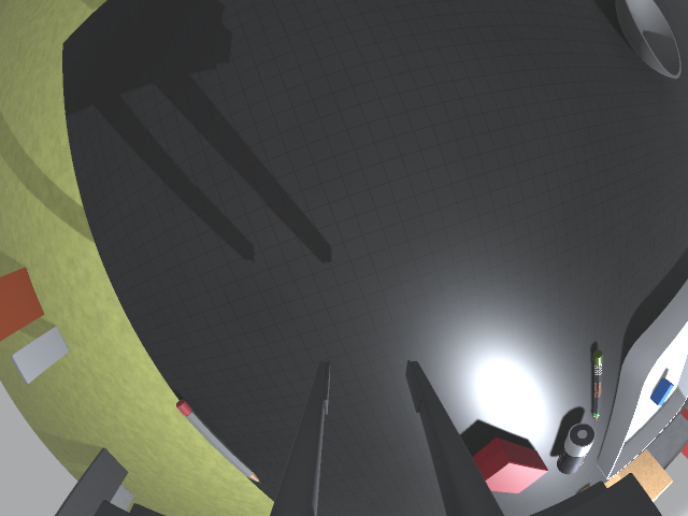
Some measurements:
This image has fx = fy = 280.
<question>Estimate how much forward motion is left before the fingertips draw even with the pencil at pixel column 215, row 440.</question>
<answer>It's 29 millimeters.</answer>
<question>Estimate how much forward motion is left before the fingertips draw even with the battery at pixel column 575, row 447.</question>
<answer>It's 9 millimeters.</answer>
<question>Estimate how much forward motion is left before the fingertips draw even with the pencil at pixel column 597, row 383.</question>
<answer>It's 28 millimeters.</answer>
<question>Estimate how much forward motion is left before the fingertips draw even with pixel column 444, row 88.</question>
<answer>It's 38 millimeters.</answer>
